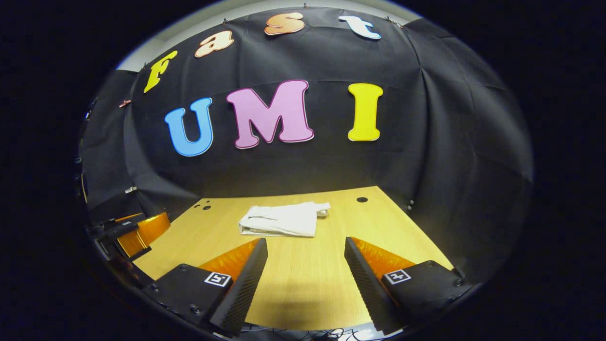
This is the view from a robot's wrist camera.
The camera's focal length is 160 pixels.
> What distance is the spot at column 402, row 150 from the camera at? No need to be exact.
about 71 centimetres
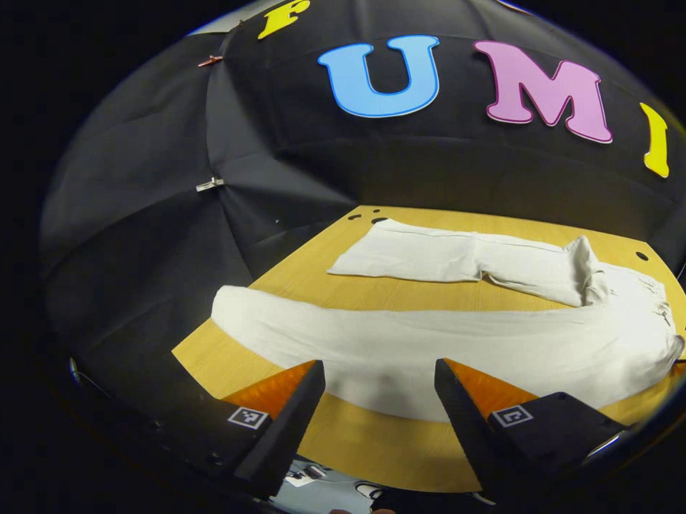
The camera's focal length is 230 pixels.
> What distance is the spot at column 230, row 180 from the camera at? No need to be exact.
about 72 centimetres
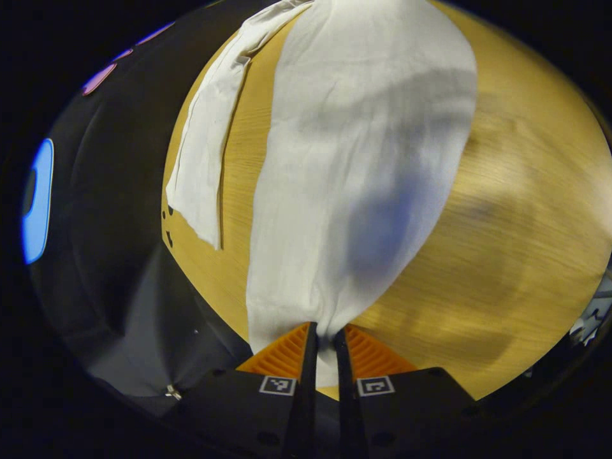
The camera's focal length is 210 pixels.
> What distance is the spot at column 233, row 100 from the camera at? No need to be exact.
about 20 centimetres
